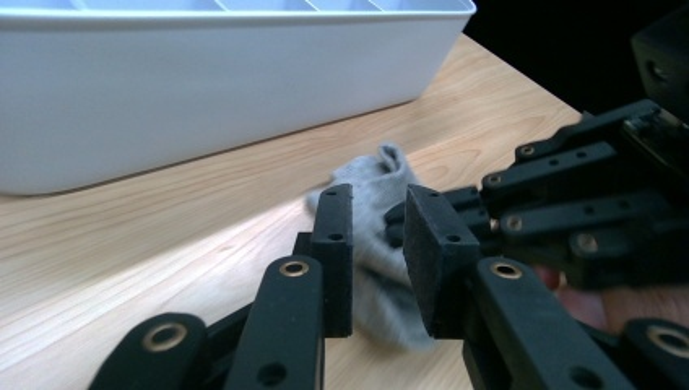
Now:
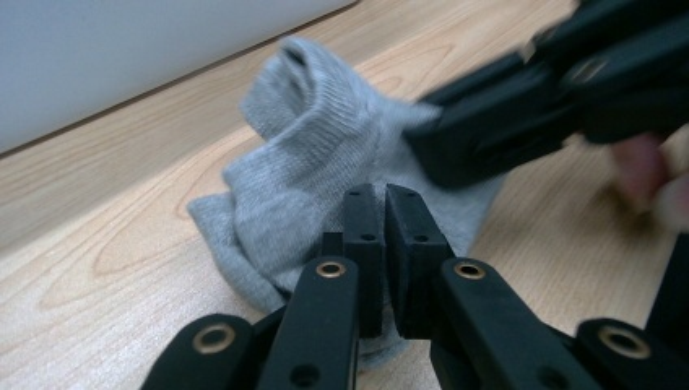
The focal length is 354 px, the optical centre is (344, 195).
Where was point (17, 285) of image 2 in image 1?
[204, 266]
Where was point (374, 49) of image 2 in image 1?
[427, 141]
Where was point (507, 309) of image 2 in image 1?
on the gripper
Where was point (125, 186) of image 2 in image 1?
[268, 207]
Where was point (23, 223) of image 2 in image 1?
[199, 220]
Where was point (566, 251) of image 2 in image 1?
hidden
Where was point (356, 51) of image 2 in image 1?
[416, 139]
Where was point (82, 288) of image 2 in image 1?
[249, 278]
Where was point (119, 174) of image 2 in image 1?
[262, 197]
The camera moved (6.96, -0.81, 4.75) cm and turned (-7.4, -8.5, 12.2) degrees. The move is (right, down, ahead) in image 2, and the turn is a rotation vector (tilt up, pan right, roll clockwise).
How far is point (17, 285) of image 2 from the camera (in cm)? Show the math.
Match in image 1: (204, 266)
Lens distortion: small
Without the rotation = (204, 266) rotated by (7.4, 8.5, -12.2) degrees = (276, 238)
Parallax in x = 276 - 17 = 259 px
Pixels from centre = 276 - 344 = -68 px
Depth = (focal length * move right - pixels from centre * move ahead) / parallax = (354 * 6.96 - (-68) * 4.75) / 259 = (2463.84 - (-323)) / 259 = 2786.84 / 259 = 10.8 cm
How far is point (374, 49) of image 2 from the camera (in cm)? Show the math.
Match in image 1: (427, 141)
Lens distortion: small
Without the rotation = (427, 141) rotated by (7.4, 8.5, -12.2) degrees = (469, 66)
Parallax in x = 469 - 374 = 95 px
Pixels from centre = 469 - 344 = 125 px
Depth = (focal length * move right - pixels from centre * move ahead) / parallax = (354 * 6.96 - 125 * 4.75) / 95 = (2463.84 - 593.75) / 95 = 1870.09 / 95 = 19.7 cm
